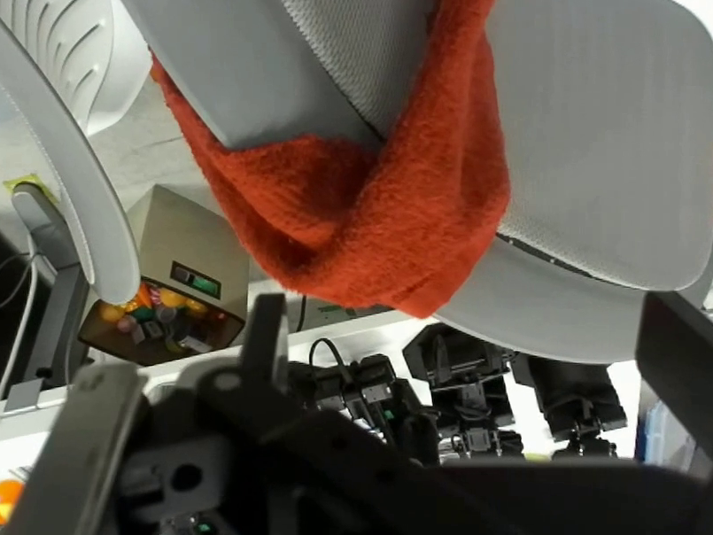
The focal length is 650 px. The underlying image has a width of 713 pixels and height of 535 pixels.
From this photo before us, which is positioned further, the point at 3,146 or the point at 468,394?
the point at 3,146

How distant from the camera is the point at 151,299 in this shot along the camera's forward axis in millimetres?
1433

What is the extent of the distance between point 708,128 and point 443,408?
19.22 inches

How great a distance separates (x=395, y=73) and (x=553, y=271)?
13.1cm

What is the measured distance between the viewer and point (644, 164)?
38.3cm

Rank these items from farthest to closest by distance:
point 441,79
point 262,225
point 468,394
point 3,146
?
point 3,146, point 468,394, point 262,225, point 441,79

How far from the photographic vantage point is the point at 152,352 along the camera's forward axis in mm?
1463

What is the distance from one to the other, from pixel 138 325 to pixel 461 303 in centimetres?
129.9

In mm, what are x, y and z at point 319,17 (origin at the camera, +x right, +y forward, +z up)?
(-14, 236, 92)

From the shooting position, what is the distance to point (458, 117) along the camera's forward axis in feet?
0.77

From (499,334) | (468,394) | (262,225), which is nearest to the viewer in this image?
(262,225)

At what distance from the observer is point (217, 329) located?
57.16 inches

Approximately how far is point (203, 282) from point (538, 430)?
2.445 feet

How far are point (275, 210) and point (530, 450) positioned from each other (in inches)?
37.26

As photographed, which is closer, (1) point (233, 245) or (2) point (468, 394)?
(2) point (468, 394)

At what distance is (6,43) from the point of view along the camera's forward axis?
28.0 centimetres

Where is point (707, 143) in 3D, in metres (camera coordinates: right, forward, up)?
(0.222, 0.412, 0.079)

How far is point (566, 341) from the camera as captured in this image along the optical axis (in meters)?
0.34

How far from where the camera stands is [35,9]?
518 mm

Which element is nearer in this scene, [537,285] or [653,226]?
[537,285]

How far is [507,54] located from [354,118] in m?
0.16

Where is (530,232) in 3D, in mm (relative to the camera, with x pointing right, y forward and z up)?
(86, 322, 17)

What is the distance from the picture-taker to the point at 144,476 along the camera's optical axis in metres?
0.10
